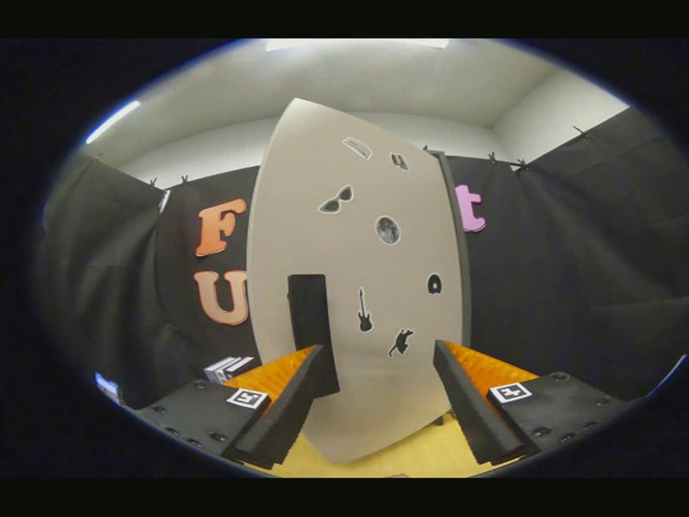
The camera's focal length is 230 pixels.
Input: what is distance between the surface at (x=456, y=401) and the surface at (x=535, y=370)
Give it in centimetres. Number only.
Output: 108.5
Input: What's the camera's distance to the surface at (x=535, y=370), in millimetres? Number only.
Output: 640
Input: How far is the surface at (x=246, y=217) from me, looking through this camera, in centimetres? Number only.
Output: 92.7
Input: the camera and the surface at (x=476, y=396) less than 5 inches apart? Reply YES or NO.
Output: YES
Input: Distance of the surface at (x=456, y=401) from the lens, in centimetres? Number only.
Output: 8.0
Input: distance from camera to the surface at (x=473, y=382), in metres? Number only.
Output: 0.079
